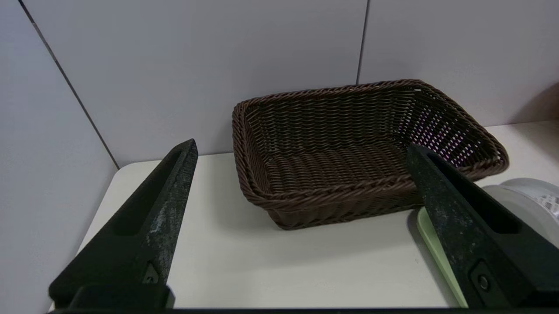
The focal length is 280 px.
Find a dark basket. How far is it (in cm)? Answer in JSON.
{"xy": [323, 138], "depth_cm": 45.0}
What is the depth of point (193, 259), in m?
0.341
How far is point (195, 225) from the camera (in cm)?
38.0
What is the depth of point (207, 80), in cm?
40.2
